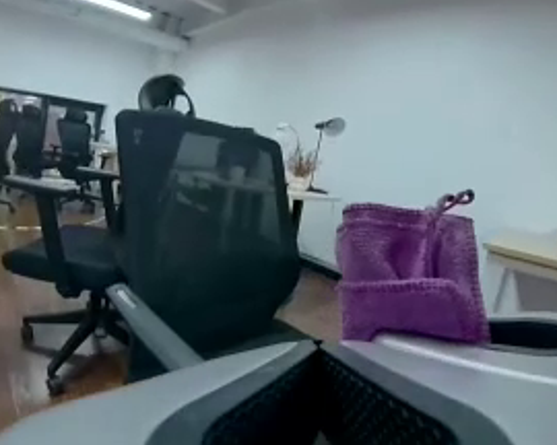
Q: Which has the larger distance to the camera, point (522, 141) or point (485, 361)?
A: point (522, 141)
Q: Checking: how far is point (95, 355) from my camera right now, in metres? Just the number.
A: 1.21
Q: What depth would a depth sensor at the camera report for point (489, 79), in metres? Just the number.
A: 1.68
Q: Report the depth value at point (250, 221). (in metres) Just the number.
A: 0.78
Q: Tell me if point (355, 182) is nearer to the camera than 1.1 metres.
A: nope
